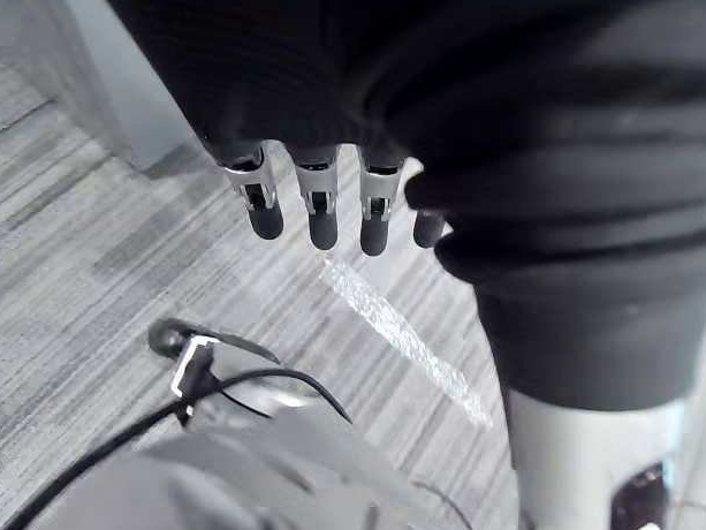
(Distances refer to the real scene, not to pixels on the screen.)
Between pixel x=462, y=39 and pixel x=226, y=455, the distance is 191 millimetres.
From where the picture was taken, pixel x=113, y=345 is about 510 millimetres away.
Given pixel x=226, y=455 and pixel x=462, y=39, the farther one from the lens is pixel x=226, y=455.
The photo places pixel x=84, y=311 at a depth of 508 millimetres.
